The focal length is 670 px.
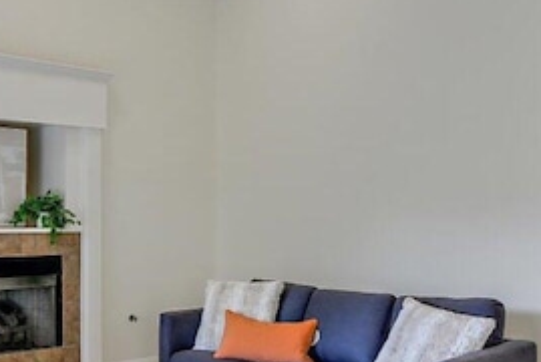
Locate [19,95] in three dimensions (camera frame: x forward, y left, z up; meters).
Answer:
(4.59, 1.76, 0.60)

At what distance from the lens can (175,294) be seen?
561cm

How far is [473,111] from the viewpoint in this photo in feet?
14.3

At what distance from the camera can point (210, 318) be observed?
14.0 feet

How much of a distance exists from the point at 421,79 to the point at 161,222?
233cm

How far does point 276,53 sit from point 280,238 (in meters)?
1.49

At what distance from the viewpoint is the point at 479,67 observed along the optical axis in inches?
171

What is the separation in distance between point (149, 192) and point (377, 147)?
1.87 meters

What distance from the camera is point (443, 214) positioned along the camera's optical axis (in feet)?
14.5

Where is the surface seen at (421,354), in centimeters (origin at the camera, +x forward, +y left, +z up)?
(332, -72, -85)

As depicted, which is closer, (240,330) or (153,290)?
(240,330)

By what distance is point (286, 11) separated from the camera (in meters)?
5.47

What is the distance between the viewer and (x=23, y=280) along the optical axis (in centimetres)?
484

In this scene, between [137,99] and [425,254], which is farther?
[137,99]

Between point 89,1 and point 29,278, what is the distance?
218 cm

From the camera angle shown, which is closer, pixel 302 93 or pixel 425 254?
pixel 425 254

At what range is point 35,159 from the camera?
5.16 m

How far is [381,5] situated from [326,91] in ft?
2.33

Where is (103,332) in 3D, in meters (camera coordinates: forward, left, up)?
(5.07, 1.30, -1.19)

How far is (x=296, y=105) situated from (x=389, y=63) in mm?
856

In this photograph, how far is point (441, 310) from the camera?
352 cm
